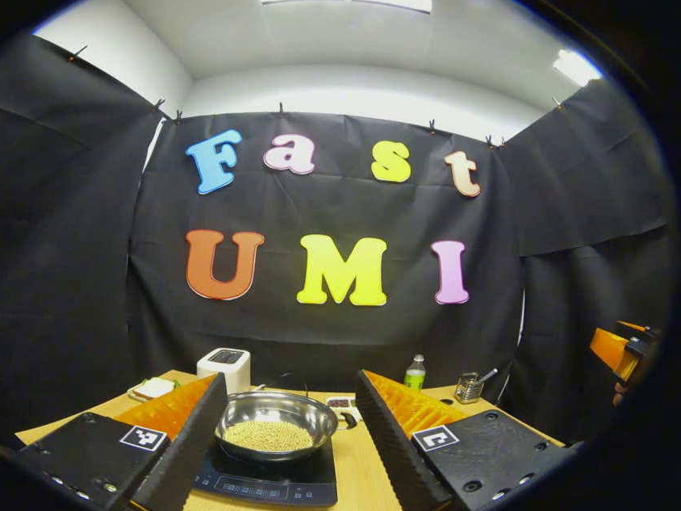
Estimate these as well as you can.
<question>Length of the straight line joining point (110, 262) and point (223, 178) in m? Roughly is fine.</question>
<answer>Approx. 0.61 m</answer>
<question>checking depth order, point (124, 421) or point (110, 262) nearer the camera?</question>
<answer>Point (124, 421)</answer>
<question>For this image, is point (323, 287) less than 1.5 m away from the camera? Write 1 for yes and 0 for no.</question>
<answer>1</answer>
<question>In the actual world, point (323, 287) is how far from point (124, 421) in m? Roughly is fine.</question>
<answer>Approx. 0.90 m</answer>
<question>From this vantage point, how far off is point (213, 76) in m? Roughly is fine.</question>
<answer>Approx. 1.41 m</answer>
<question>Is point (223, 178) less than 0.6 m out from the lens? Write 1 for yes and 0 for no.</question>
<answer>0</answer>
